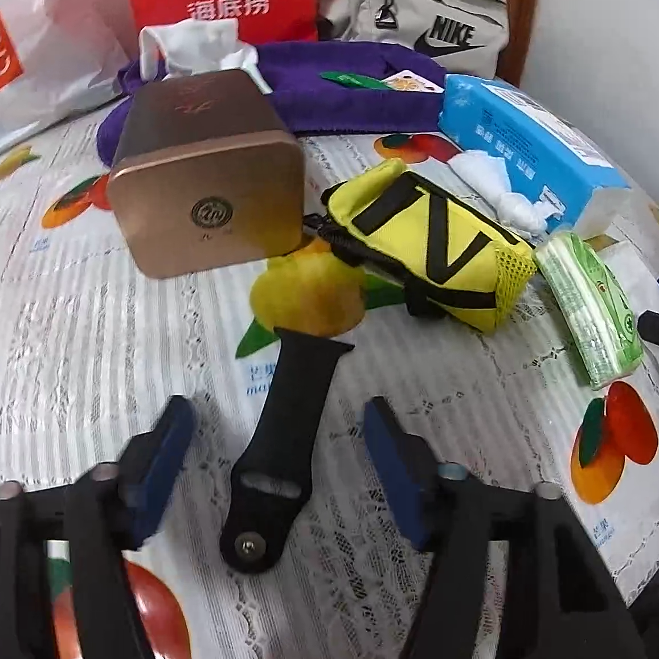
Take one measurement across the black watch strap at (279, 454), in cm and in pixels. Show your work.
Real size ≈ 2.3 cm
Opposite edges: (247, 445), (312, 463)
Apparent size = √((312 - 247)² + (463 - 445)²) = 67 px
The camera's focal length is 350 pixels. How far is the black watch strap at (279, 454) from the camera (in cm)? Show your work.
Distance from the camera = focal length × real size / apparent size = 350 × 2.3 / 67 = 12.0 cm
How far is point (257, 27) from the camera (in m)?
0.319
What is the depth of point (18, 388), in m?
0.126
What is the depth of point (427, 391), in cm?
12.6
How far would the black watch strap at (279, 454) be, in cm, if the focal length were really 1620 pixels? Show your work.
Distance from the camera = focal length × real size / apparent size = 1620 × 2.3 / 67 = 55.6 cm
